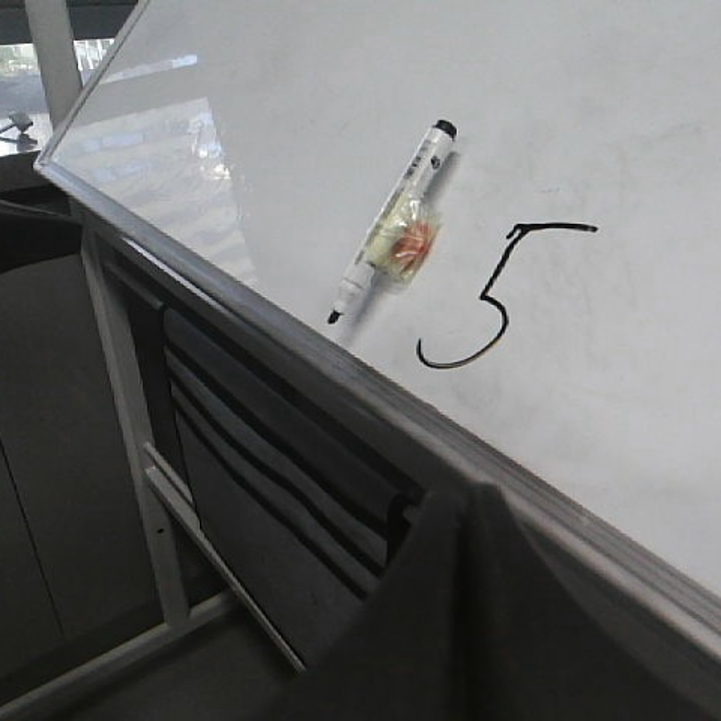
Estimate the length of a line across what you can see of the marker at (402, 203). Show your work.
Actual size ≈ 13.1 cm
Edges: (332, 323), (450, 122)
Size in the image = √((450 - 332)² + (323 - 122)²) = 233 px
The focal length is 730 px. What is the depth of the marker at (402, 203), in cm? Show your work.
Distance = focal length · actual size / size in the image = 730 · 13.1 / 233 = 41.0 cm
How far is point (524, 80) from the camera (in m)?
0.420
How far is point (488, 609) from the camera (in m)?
0.081
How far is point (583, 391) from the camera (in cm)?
32.5
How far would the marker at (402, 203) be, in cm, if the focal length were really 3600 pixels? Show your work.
Distance = focal length · actual size / size in the image = 3600 · 13.1 / 233 = 202.4 cm
